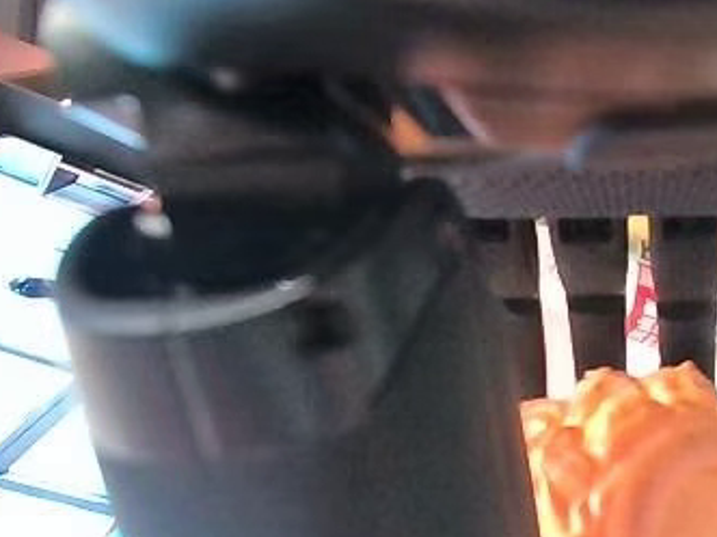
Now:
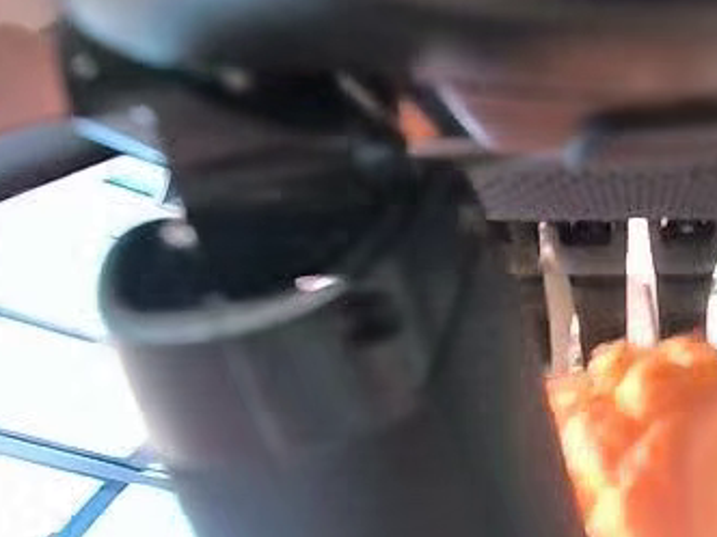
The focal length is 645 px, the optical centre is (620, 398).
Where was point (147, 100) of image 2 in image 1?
on the gripper
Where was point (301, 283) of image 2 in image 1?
moved
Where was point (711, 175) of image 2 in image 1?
on the gripper
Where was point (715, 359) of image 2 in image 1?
moved
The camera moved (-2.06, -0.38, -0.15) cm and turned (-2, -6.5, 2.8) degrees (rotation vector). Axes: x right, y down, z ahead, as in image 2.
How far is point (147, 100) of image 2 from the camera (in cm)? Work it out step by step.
In image 1: it moves with the camera, so can't triangulate
Estimated depth ~ 4.2 cm
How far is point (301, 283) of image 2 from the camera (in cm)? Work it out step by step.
In image 1: it moved, so can't triangulate
Estimated depth ~ 4.5 cm
